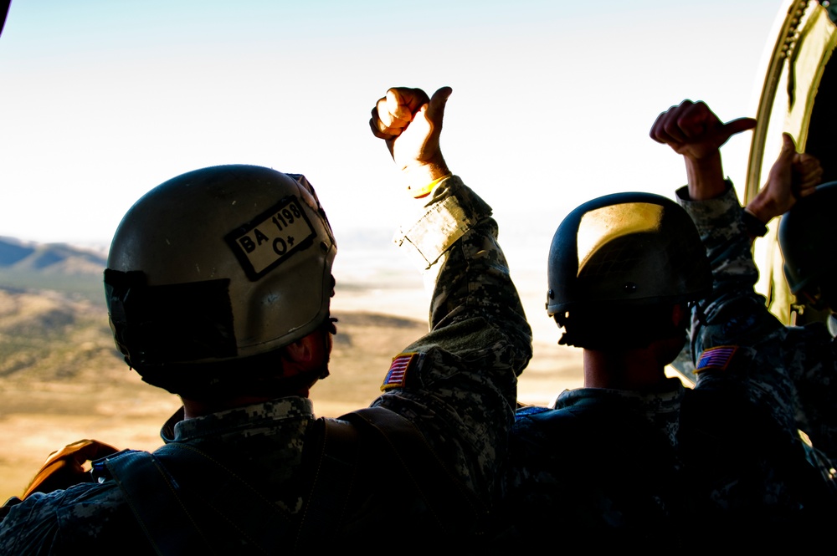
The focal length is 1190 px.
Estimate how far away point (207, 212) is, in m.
1.318
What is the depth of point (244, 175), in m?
1.363
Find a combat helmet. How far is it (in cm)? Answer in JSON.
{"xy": [218, 275], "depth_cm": 130.1}
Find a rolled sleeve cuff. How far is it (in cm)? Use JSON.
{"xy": [442, 221], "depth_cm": 157.8}
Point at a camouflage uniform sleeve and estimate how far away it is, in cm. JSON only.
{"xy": [461, 339], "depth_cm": 151.3}
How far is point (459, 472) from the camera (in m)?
1.382
